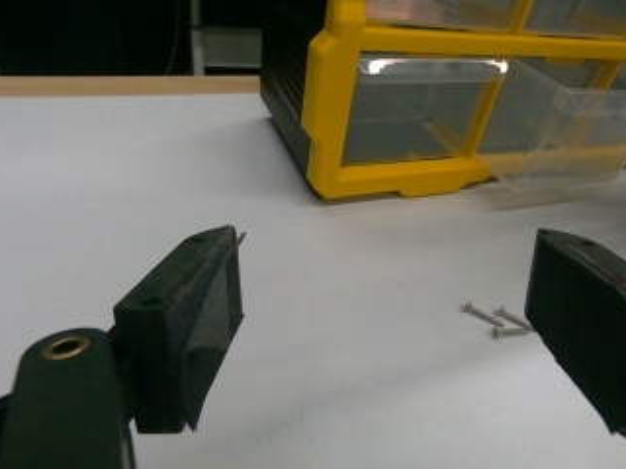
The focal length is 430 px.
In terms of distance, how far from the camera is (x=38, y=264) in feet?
0.778

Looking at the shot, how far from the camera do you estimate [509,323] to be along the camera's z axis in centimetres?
24.2

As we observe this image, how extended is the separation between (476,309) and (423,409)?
76 mm

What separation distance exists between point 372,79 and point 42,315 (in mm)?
215

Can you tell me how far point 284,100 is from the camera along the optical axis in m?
0.322

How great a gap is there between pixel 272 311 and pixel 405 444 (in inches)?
3.68

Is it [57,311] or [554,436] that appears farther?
[57,311]

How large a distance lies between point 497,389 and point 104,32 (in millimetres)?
1572

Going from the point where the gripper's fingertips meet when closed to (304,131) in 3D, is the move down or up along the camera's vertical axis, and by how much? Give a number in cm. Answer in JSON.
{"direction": "up", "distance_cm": 7.8}

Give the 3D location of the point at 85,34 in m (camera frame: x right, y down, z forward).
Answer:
(-0.717, -0.634, 1.387)

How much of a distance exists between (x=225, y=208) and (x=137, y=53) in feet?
4.805

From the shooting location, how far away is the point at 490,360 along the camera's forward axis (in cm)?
22.1

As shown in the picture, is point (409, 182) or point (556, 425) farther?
point (409, 182)

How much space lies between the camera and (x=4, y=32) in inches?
54.05

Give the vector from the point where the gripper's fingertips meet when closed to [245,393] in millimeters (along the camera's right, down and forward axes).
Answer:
(-48, 64, 81)

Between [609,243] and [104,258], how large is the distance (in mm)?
356

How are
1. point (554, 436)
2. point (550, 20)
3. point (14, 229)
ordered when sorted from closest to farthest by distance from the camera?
1. point (554, 436)
2. point (14, 229)
3. point (550, 20)

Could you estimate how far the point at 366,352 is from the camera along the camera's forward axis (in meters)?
0.217

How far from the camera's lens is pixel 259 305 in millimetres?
233

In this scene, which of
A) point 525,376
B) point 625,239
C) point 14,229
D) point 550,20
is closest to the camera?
point 525,376

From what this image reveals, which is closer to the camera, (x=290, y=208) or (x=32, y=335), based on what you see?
(x=32, y=335)

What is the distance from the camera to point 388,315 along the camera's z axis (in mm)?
237

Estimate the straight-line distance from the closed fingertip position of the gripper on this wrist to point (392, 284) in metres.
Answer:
0.150

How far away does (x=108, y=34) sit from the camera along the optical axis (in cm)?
139.0

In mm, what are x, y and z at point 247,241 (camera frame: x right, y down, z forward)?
(-41, 4, 271)

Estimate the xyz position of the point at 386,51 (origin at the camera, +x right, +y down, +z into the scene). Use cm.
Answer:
(4.3, -10.8, 24.7)

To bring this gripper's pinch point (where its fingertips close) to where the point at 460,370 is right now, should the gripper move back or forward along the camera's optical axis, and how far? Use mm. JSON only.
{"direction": "forward", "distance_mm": 102}
